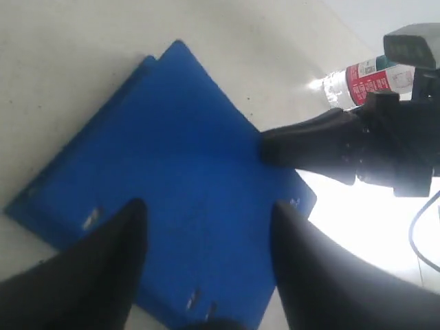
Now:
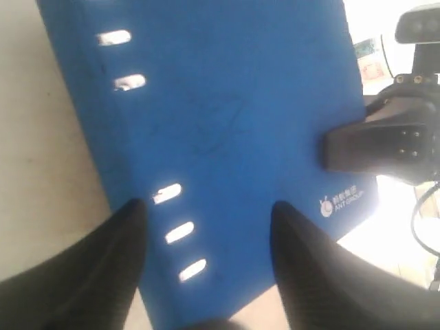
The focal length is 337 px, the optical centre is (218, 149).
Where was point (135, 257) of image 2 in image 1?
on the gripper
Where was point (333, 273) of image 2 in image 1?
on the gripper
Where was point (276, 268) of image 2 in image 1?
on the gripper
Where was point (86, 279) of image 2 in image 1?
on the gripper
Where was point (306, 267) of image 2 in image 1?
on the gripper
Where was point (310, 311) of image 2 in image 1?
on the gripper
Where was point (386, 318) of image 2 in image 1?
on the gripper
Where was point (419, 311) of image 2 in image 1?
on the gripper
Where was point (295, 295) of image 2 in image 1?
on the gripper
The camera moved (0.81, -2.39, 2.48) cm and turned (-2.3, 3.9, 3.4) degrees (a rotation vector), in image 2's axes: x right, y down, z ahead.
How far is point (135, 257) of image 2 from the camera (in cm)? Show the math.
Same point in image 1: it moves with the camera, so can't triangulate
Depth ≈ 10.4 cm
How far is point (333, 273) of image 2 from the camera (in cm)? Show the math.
Same point in image 1: it moves with the camera, so can't triangulate
Depth ≈ 7.4 cm
